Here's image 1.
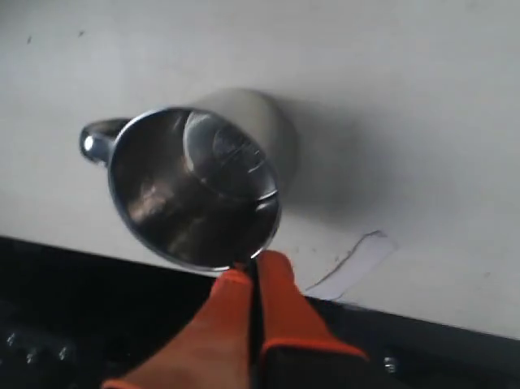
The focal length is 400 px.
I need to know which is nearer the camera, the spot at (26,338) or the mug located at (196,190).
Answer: mug located at (196,190)
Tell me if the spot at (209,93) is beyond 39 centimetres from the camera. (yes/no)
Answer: no
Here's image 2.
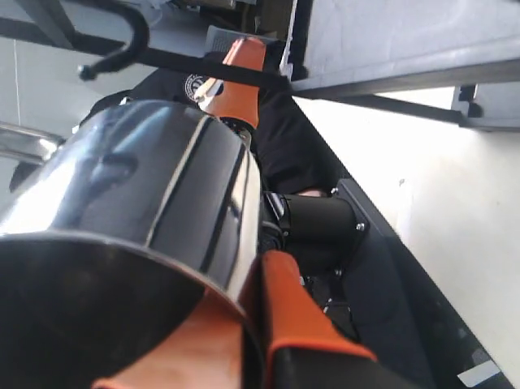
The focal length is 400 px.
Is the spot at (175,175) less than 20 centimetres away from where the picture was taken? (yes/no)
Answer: yes
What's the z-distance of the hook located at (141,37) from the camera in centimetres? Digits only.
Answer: 12.2
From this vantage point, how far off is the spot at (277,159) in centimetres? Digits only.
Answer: 78.4
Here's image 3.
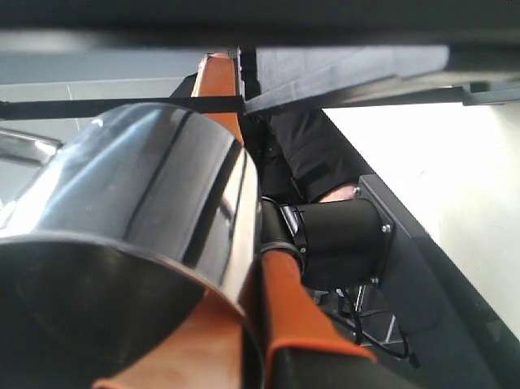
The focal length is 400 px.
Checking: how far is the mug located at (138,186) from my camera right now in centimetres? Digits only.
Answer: 9.2
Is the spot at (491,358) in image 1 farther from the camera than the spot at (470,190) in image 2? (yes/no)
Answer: no
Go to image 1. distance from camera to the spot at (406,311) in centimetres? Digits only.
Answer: 25.7
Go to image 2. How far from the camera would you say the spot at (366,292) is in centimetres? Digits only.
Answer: 46.6
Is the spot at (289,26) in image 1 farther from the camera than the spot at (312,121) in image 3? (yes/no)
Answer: no
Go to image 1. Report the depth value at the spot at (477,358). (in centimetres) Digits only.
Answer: 24.5
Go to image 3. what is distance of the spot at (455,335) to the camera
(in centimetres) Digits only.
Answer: 38.0
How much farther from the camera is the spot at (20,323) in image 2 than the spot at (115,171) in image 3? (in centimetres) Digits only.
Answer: 2.7
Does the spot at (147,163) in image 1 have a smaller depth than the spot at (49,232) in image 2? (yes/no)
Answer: no
